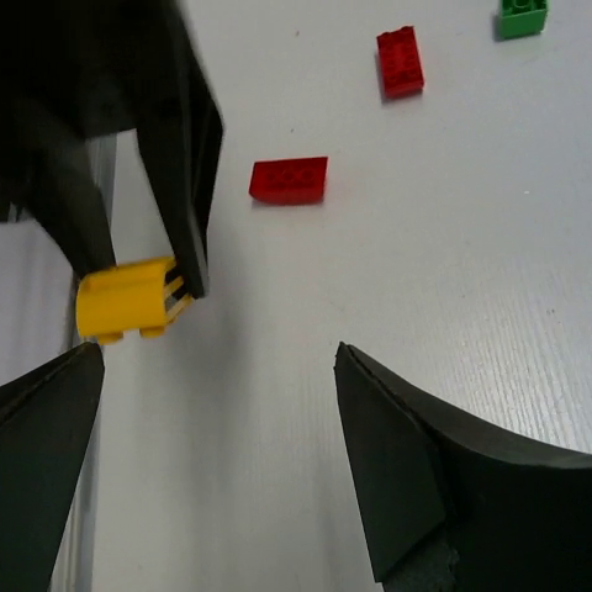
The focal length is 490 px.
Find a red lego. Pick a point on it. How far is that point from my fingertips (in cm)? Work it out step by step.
Where the fingertips would meet: pixel (217, 356), depth ≈ 14.9 cm
Red lego: pixel (398, 54), depth ≈ 40.1 cm
Ahead = object depth − fingertip depth = 40.1 − 14.9 = 25.2 cm
Right of the fingertips ≈ 14.1 cm
Down from the fingertips ≈ -22.4 cm
Distance = √(ahead² + right² + down²) = √(25.2² + 14.1² + (-22.4)²) = 36.5 cm
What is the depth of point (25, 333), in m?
0.464
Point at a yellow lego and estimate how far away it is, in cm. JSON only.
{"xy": [143, 296], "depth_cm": 16.5}
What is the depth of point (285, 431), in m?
0.344
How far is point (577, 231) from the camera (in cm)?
32.1
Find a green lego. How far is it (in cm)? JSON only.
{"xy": [513, 25], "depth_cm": 37.9}
